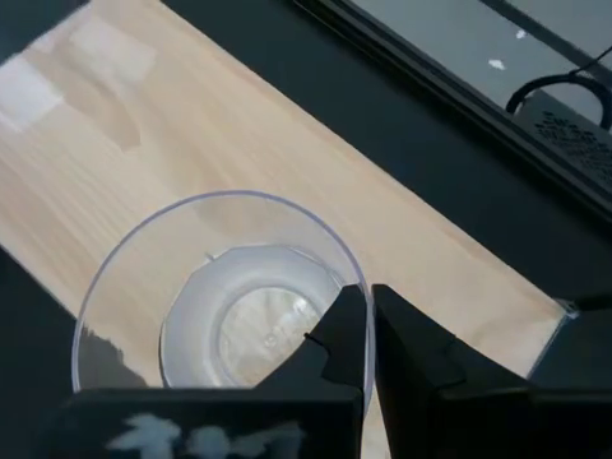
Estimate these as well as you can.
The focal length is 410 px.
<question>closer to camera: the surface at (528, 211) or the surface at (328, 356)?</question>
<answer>The surface at (328, 356).</answer>
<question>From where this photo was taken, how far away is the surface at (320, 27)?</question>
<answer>39.2 cm.</answer>
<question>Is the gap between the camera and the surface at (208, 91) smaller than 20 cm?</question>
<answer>No.</answer>
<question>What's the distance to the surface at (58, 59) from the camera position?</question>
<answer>34.0 cm.</answer>
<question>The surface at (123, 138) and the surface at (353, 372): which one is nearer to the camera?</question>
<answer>The surface at (353, 372).</answer>
